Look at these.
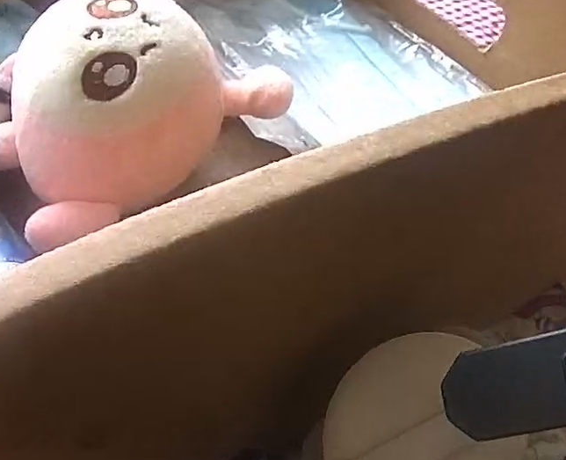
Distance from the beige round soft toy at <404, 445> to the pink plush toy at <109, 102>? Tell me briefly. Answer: Somewhere around 151 millimeters.
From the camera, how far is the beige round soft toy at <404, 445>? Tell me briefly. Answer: Approximately 151 millimeters.
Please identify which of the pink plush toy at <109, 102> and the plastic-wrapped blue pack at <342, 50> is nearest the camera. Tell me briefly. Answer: The pink plush toy is nearer the lens.
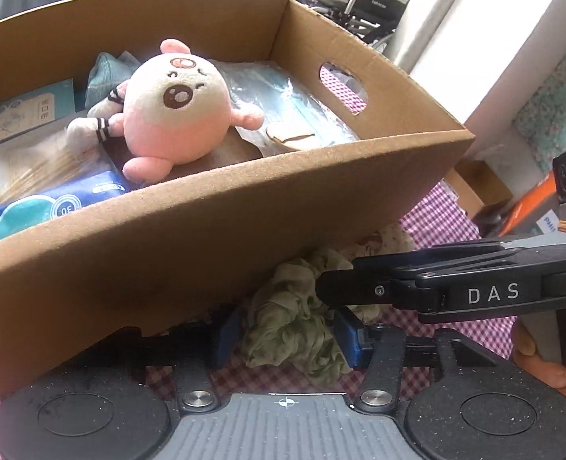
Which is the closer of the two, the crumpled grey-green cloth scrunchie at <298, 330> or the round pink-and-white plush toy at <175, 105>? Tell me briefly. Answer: The crumpled grey-green cloth scrunchie is in front.
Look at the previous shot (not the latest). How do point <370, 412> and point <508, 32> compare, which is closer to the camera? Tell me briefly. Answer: That's point <370, 412>.
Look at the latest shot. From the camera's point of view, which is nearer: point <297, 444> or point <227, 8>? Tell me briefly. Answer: Point <297, 444> is closest.
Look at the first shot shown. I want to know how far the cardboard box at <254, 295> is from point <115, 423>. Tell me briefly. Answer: Roughly 41 millimeters.
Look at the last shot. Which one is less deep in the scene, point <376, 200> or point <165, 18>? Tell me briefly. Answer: That would be point <376, 200>.
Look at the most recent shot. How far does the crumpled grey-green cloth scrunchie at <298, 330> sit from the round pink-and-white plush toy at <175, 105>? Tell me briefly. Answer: They're about 160 millimeters apart.
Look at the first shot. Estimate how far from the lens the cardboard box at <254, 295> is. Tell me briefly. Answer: Its depth is about 135 millimeters.
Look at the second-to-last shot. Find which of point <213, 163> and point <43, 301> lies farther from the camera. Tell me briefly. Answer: Point <213, 163> is further.
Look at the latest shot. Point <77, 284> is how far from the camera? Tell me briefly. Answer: I'd estimate 75 millimeters.
